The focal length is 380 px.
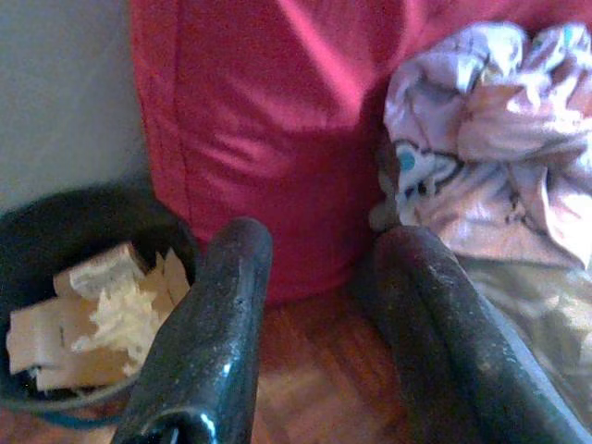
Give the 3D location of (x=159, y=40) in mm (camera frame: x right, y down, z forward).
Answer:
(-109, -143, 293)

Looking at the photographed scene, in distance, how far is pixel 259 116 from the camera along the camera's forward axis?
1.237 feet

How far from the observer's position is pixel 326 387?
70.5 centimetres

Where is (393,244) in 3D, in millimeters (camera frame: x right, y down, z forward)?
(23, 6, 91)

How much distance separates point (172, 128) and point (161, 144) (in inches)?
1.56

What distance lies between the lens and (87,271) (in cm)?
59.6

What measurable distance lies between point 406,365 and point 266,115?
0.335 meters

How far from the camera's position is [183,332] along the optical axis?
0.060m

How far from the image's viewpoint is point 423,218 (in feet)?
1.575

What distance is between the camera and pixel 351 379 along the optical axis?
0.720 m

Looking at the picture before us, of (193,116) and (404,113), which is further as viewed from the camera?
(404,113)

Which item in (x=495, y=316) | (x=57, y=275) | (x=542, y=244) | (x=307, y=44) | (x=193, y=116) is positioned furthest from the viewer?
(x=57, y=275)

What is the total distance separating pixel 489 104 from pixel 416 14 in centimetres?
12.2

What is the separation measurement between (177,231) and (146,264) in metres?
0.135

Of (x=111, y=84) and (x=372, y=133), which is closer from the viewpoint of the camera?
(x=111, y=84)

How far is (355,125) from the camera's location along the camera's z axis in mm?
475

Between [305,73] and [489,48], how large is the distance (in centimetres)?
27.4

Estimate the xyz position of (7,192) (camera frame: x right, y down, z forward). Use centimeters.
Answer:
(-37.2, -3.6, 47.6)

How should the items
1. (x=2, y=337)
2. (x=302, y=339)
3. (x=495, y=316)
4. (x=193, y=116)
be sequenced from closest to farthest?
(x=495, y=316) → (x=193, y=116) → (x=2, y=337) → (x=302, y=339)

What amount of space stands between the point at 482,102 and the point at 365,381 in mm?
550

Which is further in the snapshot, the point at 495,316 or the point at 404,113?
the point at 404,113

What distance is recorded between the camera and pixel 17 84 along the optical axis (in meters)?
0.386

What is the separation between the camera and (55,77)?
40.0cm
